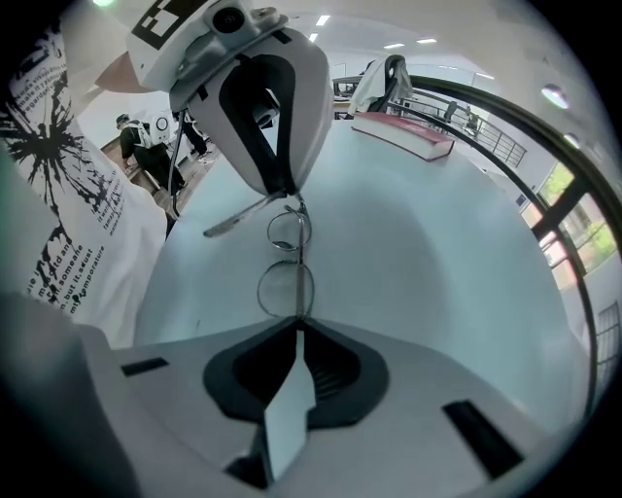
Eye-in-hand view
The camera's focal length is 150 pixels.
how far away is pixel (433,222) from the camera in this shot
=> The camera is 6.5in from pixel (433,222).
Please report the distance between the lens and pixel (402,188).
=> Pixel (402,188) sits about 8.2in away.
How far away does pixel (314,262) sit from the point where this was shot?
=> 6.0in or so.
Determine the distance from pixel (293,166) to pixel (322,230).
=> roughly 4.3in
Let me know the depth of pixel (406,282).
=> Around 5.1in.
